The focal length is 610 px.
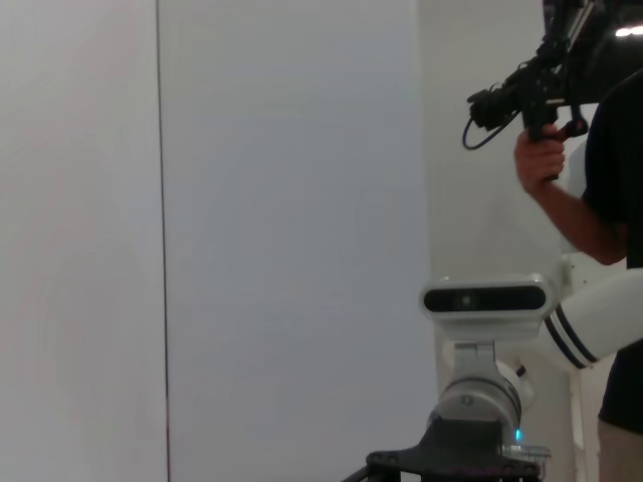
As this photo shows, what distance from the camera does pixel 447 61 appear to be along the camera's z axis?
1.610m

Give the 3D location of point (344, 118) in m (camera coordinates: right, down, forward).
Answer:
(0.042, -0.179, 0.877)

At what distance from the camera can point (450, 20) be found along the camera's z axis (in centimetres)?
161.6

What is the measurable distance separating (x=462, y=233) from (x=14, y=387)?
118.9 cm

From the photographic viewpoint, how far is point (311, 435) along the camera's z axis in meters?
0.860

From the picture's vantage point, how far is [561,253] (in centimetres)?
154.6

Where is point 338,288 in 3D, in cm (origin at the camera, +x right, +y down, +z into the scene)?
(3.3, 6.4, 86.5)

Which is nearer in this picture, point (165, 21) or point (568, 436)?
point (165, 21)

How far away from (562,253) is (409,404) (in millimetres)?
877

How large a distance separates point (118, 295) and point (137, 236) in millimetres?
92

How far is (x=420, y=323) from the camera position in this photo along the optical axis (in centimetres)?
84.7

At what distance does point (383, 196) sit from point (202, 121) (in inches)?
11.37

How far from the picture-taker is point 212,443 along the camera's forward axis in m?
0.881

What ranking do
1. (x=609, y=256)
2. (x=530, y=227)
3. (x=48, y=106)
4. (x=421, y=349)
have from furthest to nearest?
(x=530, y=227) > (x=609, y=256) > (x=421, y=349) > (x=48, y=106)

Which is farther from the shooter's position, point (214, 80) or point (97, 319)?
point (214, 80)

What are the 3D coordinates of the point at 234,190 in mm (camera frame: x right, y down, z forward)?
(-117, -78, 895)

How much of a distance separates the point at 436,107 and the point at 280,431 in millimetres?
1026

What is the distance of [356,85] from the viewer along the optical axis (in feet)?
2.877

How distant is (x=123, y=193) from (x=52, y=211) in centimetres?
14.6

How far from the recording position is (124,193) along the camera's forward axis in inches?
31.35

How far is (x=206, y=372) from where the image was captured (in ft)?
2.912

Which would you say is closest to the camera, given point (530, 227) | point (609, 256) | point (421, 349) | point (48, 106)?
point (48, 106)

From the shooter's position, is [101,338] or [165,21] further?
[165,21]
